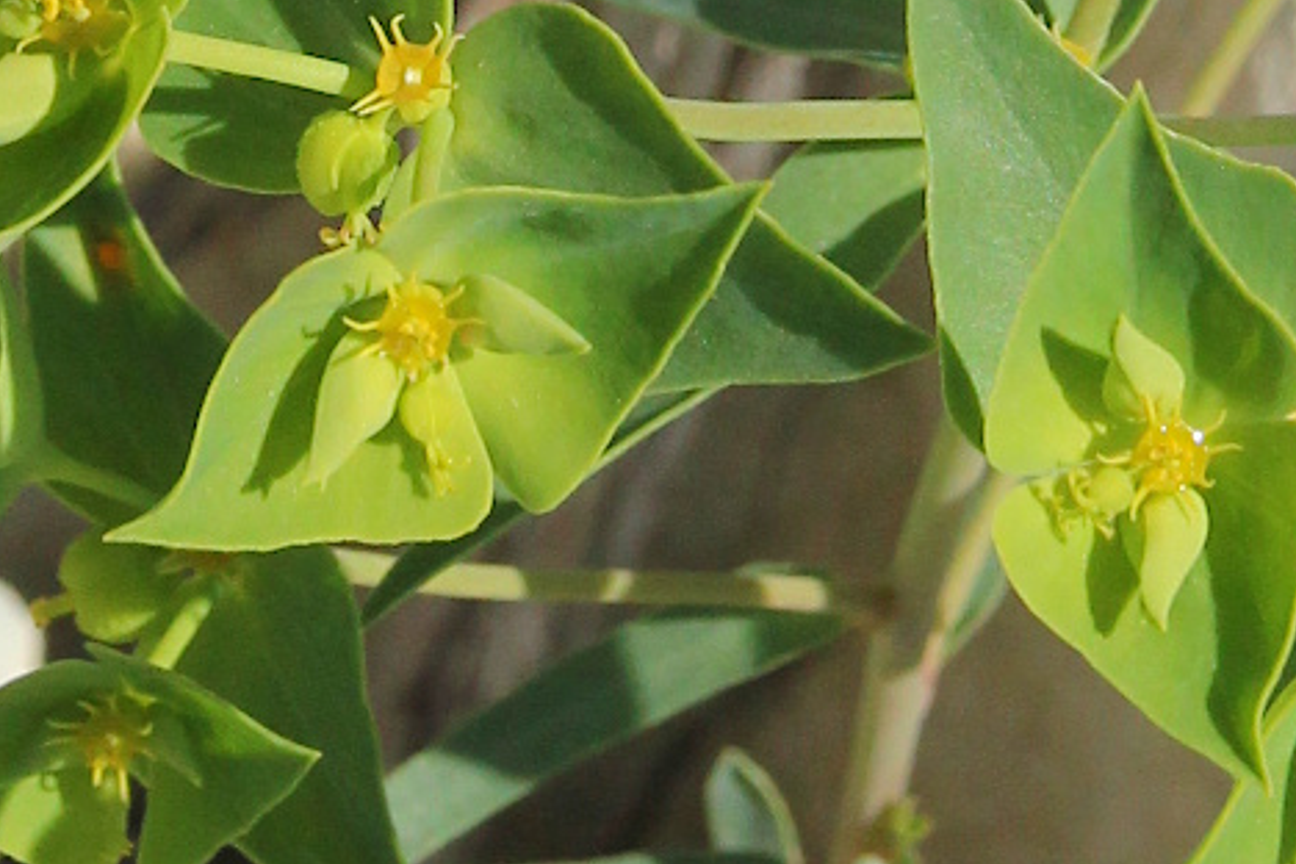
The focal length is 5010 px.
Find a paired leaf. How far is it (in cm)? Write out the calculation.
Pixel: (1156, 455)
Edges: (1125, 114), (1203, 749)
Span in pixels = √((1203 − 1125)² + (749 − 114)²) = 640 px
Real span ≈ 2.9 cm
Depth = focal length × real span / span in pixels = 5010 × 2.9 / 640 = 22.7 cm
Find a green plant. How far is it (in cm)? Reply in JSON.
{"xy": [984, 123], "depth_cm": 22.5}
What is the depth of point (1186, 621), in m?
0.225
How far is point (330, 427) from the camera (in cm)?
22.5
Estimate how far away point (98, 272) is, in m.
0.248
